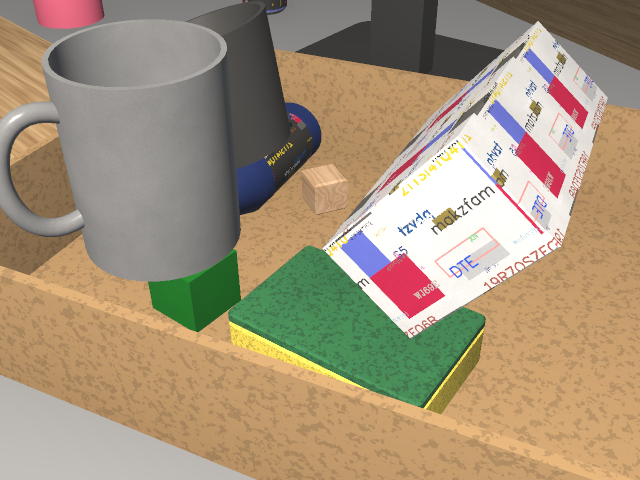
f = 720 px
Prompt: Which object lies further away from the lens, the mug at pixel x=138, y=147 or the cube at pixel x=324, y=189?
Response: cube

Prompt: Identify whichever of the box at pixel x=476, y=187 and the spot at x=243, y=261 lies farther from the camera.
Response: spot at x=243, y=261

Prompt: Can you measure the box at pixel x=476, y=187 to the cube at pixel x=324, y=189 (mm)?
Response: 202

Prompt: At what distance from the camera does the sponge at pixel x=354, y=334 appear (mm)?
Response: 350

